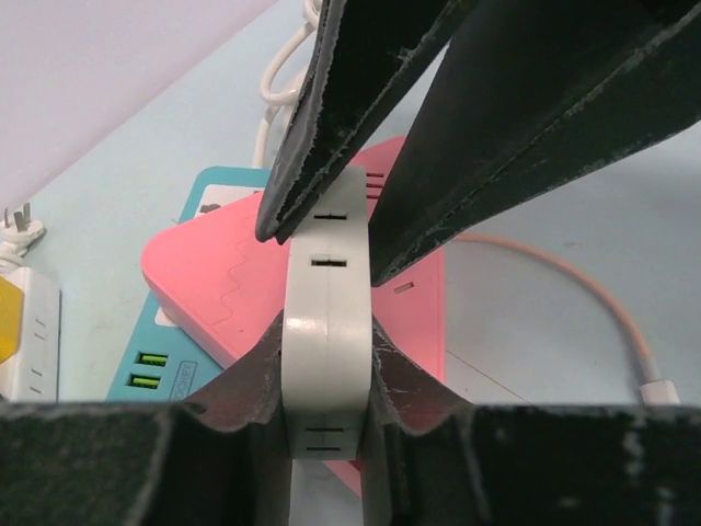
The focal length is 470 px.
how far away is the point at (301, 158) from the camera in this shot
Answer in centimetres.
8.9 cm
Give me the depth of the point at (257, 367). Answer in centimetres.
9.6 cm
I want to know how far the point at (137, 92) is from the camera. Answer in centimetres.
50.3 cm
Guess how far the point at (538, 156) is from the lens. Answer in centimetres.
8.6 cm
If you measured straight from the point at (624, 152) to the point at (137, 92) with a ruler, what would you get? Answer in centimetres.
53.0 cm
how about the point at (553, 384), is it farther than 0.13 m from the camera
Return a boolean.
true
